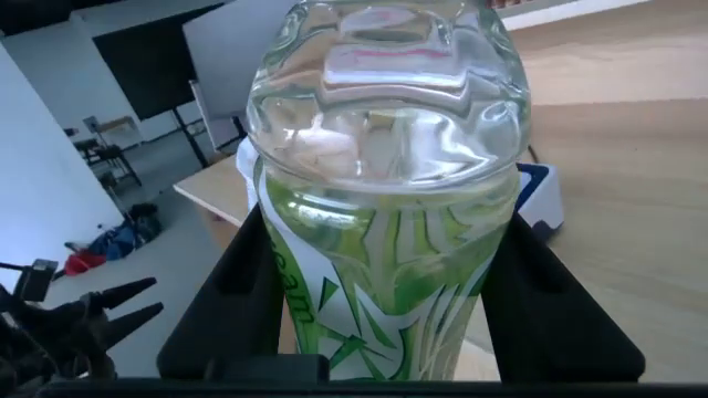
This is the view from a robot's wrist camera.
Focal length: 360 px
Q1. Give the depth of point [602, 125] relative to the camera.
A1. 47.9cm

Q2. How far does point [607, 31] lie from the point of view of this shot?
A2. 48.7cm

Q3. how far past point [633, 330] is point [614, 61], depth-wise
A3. 26.1cm

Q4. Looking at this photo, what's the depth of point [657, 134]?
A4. 41.7cm

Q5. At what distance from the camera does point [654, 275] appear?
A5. 26.6cm

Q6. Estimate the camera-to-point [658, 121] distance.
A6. 43.8cm

